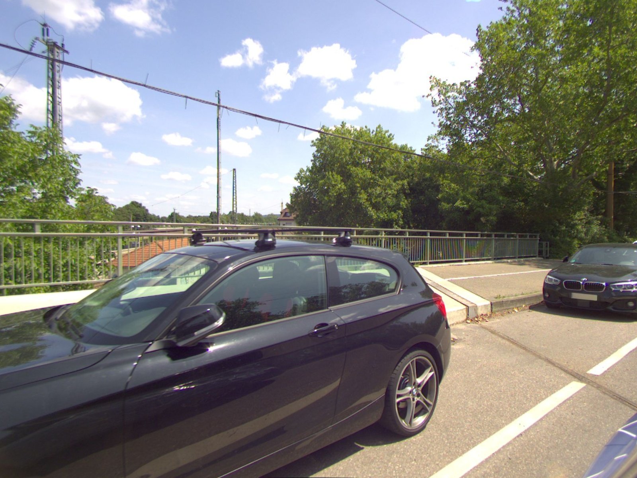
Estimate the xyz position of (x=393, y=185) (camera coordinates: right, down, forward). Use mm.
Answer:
(4646, -3162, 24410)

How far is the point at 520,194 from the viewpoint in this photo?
25.1 metres

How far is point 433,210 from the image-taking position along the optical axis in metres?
23.9

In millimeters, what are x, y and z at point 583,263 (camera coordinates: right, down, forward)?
(5649, 506, 8519)

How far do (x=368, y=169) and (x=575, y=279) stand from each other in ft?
137

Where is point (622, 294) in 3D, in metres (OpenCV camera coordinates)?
(5.61, 0.98, 7.38)

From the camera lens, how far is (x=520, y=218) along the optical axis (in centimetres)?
2411

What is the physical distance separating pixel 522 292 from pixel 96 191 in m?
14.1

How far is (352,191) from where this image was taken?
5070 centimetres

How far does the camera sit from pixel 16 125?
947cm

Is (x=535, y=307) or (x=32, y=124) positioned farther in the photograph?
(x=32, y=124)

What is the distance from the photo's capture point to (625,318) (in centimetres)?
759

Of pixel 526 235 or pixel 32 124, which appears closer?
pixel 32 124

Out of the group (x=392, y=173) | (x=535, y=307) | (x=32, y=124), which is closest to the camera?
(x=535, y=307)

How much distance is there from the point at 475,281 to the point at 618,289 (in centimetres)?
344

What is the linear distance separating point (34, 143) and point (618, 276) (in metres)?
15.3

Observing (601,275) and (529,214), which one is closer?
(601,275)

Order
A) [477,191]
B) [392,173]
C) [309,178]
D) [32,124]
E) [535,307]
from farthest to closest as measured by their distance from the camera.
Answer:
1. [309,178]
2. [392,173]
3. [477,191]
4. [32,124]
5. [535,307]

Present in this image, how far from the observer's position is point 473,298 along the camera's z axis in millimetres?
7950

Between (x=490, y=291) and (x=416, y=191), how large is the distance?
15775 millimetres

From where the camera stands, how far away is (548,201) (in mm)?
22777

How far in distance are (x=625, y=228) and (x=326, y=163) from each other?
3238 centimetres

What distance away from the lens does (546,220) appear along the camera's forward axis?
910 inches
